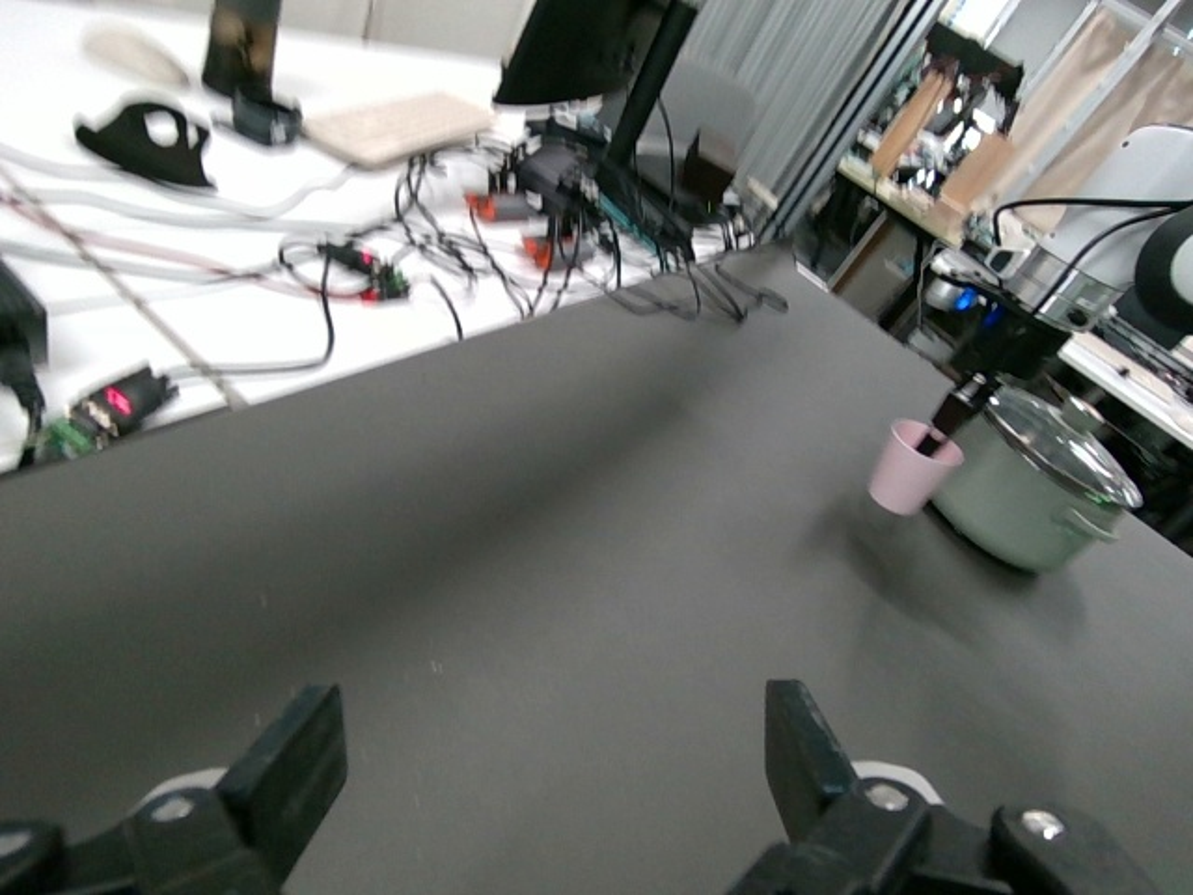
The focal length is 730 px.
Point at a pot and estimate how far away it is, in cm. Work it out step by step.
Location: (1037, 493)
Edges: (979, 547), (1101, 419)
Size in pixels = √((1101 − 979)² + (547 − 419)²) = 177 px
Physical size ≈ 21.4 cm
Depth = focal length × physical size ÷ size in pixels = 730 × 21.4 ÷ 177 = 88.3 cm
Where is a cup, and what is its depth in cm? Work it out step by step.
Location: (908, 476)
Edges: (884, 445), (935, 490)
Size in pixels = √((935 − 884)² + (490 − 445)²) = 68 px
Physical size ≈ 7.2 cm
Depth = focal length × physical size ÷ size in pixels = 730 × 7.2 ÷ 68 = 77.3 cm
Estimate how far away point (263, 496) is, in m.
0.49
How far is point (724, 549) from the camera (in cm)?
67.2
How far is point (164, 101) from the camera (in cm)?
79.2
